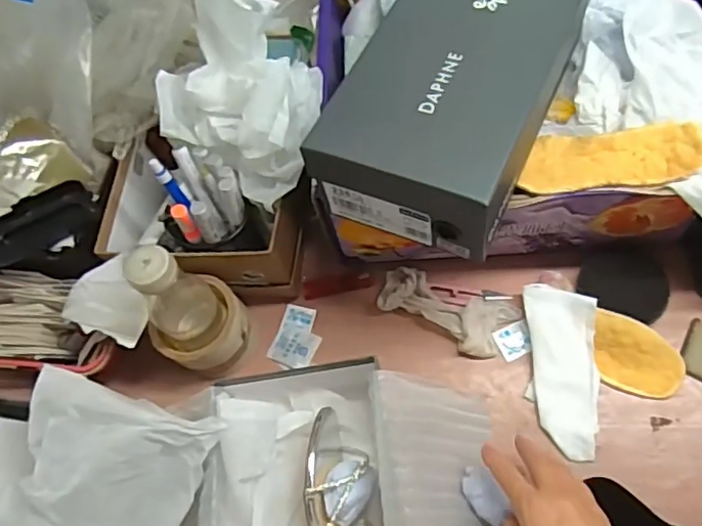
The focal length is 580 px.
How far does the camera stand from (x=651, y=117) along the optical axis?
1.736ft

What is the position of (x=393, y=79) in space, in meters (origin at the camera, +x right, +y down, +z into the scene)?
(0.037, -0.155, 0.489)

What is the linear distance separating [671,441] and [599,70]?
37.7cm

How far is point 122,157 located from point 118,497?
0.354m

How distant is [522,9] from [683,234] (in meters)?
0.310

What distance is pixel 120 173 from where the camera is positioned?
654mm

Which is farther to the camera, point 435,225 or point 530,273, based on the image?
point 530,273

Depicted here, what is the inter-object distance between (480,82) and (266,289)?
321 millimetres

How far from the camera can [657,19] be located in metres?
0.533

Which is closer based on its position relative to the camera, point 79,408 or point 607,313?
point 79,408

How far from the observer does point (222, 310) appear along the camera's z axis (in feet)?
1.959

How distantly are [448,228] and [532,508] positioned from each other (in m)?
0.227

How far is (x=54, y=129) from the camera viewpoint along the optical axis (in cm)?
63.5

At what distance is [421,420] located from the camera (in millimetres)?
523

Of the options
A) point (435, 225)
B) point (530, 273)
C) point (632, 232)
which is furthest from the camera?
point (530, 273)

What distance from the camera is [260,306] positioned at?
670 millimetres

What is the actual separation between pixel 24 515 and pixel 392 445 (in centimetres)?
30.1

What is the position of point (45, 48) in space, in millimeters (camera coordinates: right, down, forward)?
(-298, -211, 601)

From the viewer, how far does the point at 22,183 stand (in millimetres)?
630

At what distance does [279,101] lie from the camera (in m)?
0.536

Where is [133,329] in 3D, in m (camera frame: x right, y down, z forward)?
(-0.219, 0.067, 0.614)

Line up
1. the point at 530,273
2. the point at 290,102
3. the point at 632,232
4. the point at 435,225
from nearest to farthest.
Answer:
the point at 435,225
the point at 290,102
the point at 632,232
the point at 530,273

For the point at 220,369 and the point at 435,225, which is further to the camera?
the point at 220,369
